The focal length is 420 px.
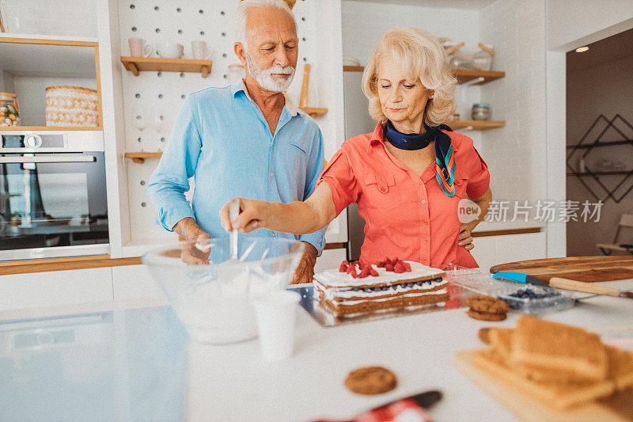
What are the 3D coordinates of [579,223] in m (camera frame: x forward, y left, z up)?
(5.67, -3.59, -0.17)

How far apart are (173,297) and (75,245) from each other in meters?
1.98

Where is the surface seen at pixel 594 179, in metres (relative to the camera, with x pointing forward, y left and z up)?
(5.38, -3.59, 0.41)

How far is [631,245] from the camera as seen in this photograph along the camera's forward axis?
4.86 m

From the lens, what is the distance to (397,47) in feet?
4.73

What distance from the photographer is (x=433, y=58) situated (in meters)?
1.45

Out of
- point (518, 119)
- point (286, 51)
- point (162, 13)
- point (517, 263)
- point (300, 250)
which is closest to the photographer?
point (300, 250)

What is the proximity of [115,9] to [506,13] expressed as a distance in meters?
3.01

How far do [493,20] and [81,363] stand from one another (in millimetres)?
3981

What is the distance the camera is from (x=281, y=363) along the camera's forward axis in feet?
2.29

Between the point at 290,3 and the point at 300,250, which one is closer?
the point at 300,250

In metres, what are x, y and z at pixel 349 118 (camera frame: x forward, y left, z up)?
(2.91, -0.23, 0.65)

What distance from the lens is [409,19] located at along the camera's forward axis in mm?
3533

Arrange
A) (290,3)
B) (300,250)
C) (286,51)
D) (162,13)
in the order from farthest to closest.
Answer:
(162,13), (290,3), (286,51), (300,250)

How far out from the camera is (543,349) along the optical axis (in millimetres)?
542

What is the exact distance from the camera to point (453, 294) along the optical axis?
106 cm

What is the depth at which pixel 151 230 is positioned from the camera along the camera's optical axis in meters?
2.92

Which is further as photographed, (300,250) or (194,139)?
(194,139)

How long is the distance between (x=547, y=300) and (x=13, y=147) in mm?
2652

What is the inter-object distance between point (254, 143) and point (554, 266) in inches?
46.7

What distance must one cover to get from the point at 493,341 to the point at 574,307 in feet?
1.48

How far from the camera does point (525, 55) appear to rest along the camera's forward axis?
336cm

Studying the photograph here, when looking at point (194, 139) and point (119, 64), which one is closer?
point (194, 139)
